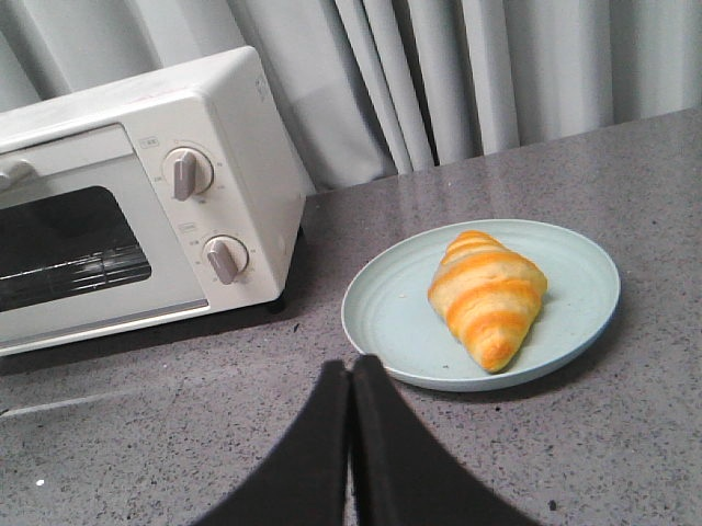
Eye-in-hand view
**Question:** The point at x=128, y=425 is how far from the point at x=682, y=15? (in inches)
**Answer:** ~26.7 inches

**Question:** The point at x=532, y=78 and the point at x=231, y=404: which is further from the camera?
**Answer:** the point at x=532, y=78

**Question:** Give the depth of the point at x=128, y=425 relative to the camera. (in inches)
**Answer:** ~15.7 inches

